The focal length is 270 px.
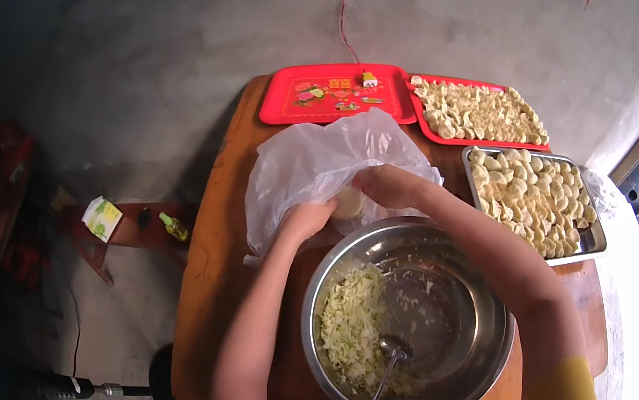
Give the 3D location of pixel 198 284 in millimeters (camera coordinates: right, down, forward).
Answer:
(-215, 147, 415)

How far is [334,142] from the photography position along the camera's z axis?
45.1 cm

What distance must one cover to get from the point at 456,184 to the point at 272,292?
39.8 cm

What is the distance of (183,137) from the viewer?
1000 mm

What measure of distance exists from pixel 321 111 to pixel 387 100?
0.557 ft

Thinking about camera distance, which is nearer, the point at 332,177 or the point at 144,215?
the point at 332,177

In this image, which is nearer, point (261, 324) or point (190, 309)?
point (261, 324)

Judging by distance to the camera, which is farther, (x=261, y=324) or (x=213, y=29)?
(x=213, y=29)

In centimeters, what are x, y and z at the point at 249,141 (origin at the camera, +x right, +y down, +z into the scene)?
(-15.9, -13.1, 57.5)

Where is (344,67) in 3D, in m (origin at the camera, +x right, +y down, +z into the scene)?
(0.065, -0.379, 0.688)

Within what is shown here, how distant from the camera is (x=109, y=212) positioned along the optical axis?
70.7cm

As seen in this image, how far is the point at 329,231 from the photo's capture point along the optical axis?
437mm

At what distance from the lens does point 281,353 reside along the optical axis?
38.0 cm

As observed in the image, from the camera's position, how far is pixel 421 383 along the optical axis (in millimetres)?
282

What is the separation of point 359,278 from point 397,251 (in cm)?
7.5

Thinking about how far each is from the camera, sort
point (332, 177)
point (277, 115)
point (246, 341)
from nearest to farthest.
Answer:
point (246, 341) → point (332, 177) → point (277, 115)

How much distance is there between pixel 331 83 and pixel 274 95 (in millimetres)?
159

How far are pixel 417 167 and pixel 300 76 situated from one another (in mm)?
461

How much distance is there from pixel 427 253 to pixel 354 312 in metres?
0.149

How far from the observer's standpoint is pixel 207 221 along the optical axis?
47.9cm

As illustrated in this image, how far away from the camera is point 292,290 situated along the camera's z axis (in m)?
0.407

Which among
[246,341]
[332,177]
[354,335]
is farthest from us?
[332,177]

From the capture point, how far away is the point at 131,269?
1085 millimetres
